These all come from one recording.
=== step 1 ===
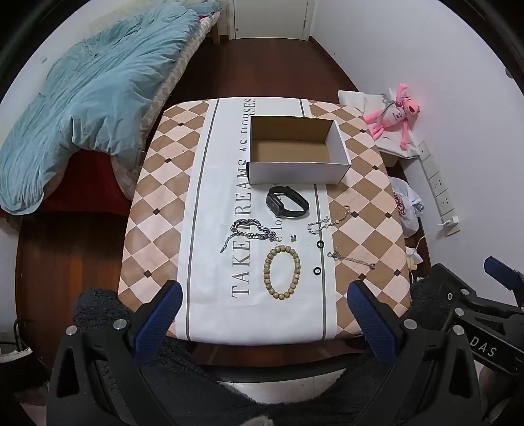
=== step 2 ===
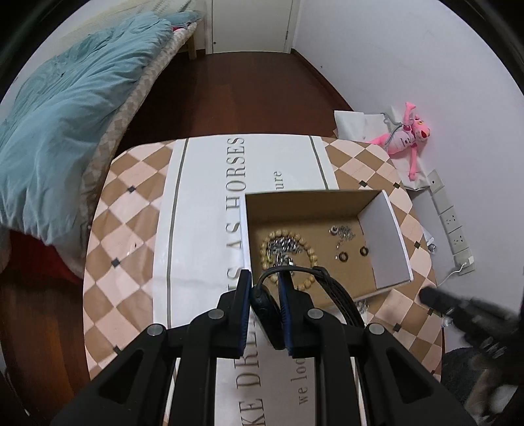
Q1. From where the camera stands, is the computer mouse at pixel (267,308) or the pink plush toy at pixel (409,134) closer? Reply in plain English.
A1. I'd say the computer mouse.

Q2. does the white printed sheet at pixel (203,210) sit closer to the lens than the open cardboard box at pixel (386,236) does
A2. No

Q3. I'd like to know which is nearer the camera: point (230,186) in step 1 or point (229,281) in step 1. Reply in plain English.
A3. point (229,281) in step 1

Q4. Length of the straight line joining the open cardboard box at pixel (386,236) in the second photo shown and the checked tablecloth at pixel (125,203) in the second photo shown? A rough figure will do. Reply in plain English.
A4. Roughly 37 centimetres.

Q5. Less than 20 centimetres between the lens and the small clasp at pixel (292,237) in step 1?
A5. No

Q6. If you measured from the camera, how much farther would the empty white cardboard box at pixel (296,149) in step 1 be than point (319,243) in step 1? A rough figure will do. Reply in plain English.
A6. Looks like 7 centimetres.

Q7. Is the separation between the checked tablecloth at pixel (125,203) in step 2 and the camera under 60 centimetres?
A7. Yes

